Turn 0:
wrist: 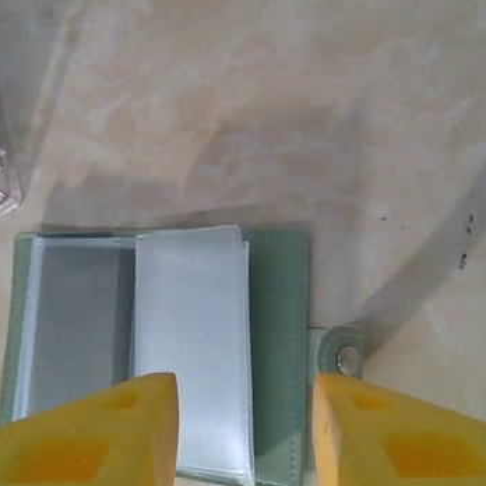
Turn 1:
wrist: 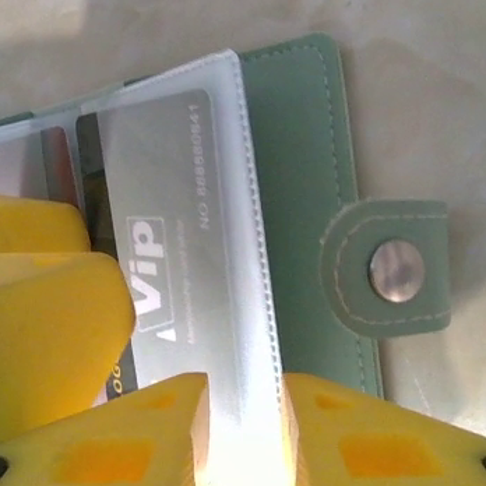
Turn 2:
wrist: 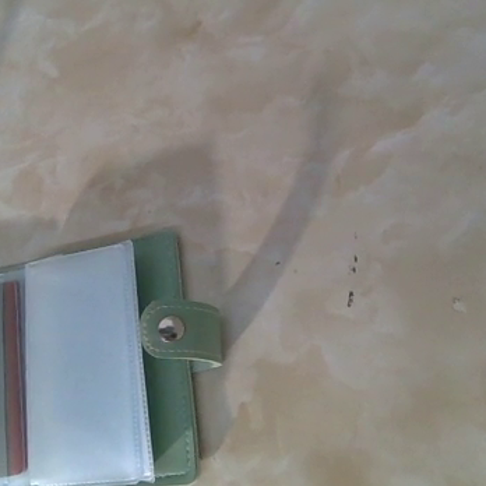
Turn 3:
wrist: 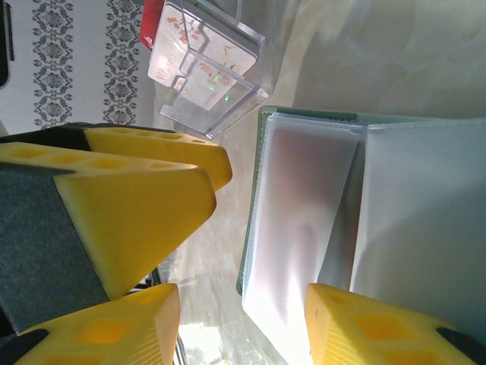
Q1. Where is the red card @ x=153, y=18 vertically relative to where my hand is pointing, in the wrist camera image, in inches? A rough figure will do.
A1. up by 3 inches

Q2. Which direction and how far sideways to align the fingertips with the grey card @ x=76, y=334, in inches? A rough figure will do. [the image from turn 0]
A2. left by 3 inches

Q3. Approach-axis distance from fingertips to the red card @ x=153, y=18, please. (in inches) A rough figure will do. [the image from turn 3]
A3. 6 inches

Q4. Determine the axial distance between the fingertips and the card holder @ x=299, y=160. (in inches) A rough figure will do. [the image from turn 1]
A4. 2 inches

